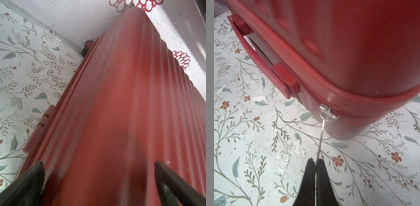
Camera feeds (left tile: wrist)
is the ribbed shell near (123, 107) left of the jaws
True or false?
false
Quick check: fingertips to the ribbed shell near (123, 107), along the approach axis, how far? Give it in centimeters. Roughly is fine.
5 cm
